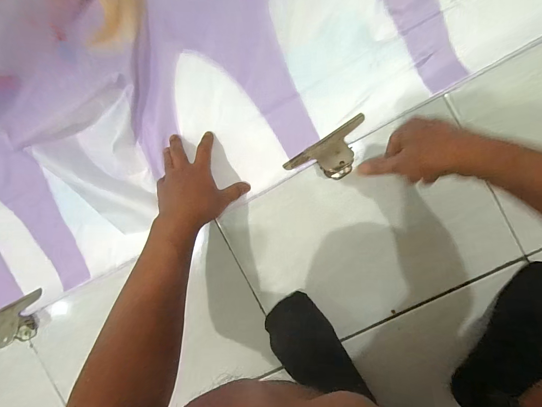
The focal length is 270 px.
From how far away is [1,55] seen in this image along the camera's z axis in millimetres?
359

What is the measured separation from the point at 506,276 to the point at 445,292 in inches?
3.46

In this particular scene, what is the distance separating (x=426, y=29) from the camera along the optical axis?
40.3 cm

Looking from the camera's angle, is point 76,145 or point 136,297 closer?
point 136,297

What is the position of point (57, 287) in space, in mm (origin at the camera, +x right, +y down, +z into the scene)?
(-363, 143, 457)

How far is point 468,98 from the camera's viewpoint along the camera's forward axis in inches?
16.50

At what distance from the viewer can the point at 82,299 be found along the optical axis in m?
0.463

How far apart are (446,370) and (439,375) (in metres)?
0.013

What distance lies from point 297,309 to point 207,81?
1.271 feet

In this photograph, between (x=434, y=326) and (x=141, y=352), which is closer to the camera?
(x=141, y=352)

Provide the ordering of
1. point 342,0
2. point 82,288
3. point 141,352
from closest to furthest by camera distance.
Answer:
point 141,352
point 342,0
point 82,288

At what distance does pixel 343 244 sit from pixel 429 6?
1.191ft

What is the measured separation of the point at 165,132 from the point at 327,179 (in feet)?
0.887

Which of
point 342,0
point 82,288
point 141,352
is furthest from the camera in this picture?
point 82,288

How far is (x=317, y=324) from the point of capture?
0.438 m

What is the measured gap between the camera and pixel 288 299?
0.446 m

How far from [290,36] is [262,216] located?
0.894 feet

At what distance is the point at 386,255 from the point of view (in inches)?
17.45

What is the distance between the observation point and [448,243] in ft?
1.410

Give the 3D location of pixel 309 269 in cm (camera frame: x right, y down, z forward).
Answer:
(6.2, 10.6, 44.1)

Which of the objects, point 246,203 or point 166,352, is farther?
point 246,203

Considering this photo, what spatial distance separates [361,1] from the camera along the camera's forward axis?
1.339ft

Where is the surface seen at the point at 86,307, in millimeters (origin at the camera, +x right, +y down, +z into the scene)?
(-320, 180, 467)
